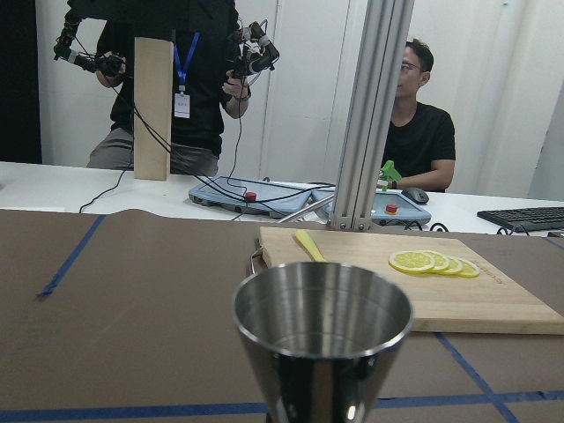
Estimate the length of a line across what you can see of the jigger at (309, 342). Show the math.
Physical size: about 5.5 cm
Edge pixels: (242, 342), (401, 342)
Size in the image = 401 - 242 = 159 px
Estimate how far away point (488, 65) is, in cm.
242.6
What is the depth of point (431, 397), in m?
0.340
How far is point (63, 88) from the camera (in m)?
2.207
